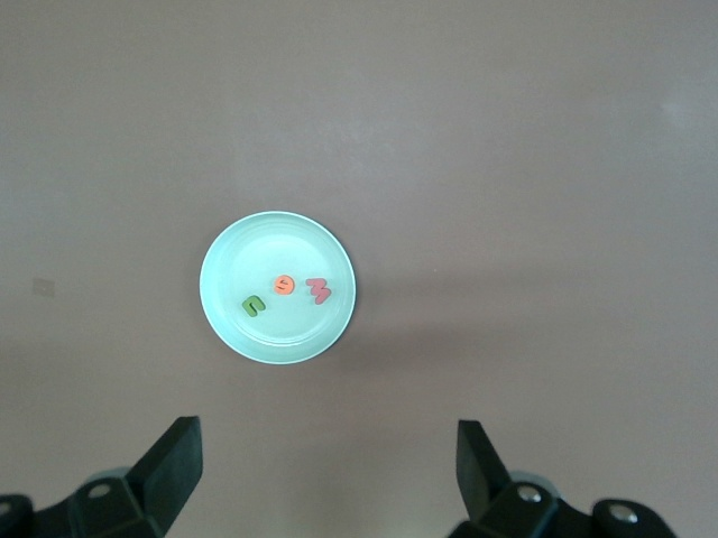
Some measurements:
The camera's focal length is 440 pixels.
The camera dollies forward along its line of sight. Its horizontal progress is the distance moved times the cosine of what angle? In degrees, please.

82°

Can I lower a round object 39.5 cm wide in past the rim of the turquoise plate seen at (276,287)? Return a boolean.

False

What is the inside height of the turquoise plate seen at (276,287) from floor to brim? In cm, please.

2.0 cm

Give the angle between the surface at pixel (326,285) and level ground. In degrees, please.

6°

